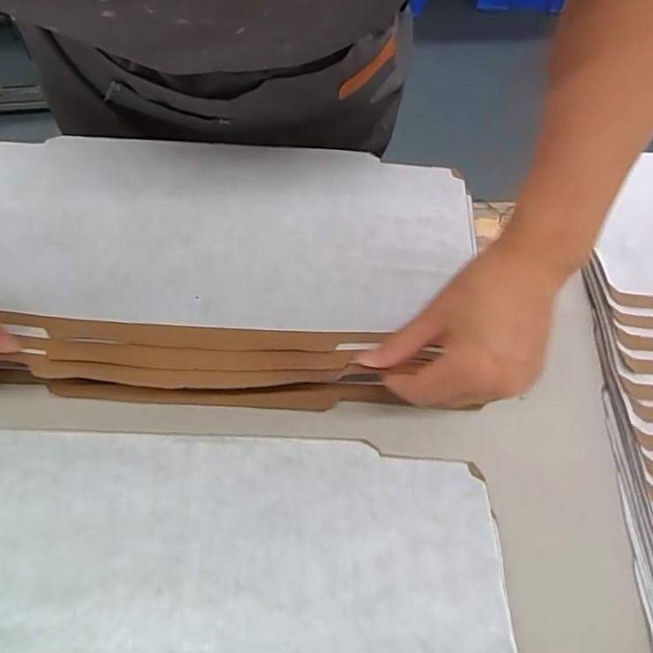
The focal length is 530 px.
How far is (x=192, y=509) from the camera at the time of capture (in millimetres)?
355

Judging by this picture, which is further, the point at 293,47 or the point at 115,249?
the point at 115,249

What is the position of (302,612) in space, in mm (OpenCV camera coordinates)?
(-19, 170, 348)

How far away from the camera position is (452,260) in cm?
44.1

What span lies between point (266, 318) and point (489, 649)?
0.240 meters

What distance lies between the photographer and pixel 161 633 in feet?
1.073

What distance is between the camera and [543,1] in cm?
153.7

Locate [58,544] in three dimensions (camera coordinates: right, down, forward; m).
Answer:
(-0.171, 0.135, 0.331)

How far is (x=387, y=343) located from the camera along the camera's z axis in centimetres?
35.5

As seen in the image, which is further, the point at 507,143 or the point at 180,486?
the point at 507,143

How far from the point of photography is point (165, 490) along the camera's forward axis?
1.165ft

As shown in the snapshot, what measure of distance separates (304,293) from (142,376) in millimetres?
133

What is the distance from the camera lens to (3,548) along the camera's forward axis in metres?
0.324

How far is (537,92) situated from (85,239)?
5.049ft

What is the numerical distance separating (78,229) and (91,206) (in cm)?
2.3

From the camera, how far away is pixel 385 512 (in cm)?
37.7

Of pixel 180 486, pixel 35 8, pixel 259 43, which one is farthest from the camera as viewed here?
pixel 180 486

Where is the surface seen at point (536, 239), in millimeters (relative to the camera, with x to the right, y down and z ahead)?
(113, -51, 312)

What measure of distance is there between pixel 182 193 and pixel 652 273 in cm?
38.0

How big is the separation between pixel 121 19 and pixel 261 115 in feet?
0.658

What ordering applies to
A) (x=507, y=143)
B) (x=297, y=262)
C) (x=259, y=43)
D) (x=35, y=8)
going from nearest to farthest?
1. (x=35, y=8)
2. (x=259, y=43)
3. (x=297, y=262)
4. (x=507, y=143)

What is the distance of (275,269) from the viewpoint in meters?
0.406

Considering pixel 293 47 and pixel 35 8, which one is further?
pixel 293 47
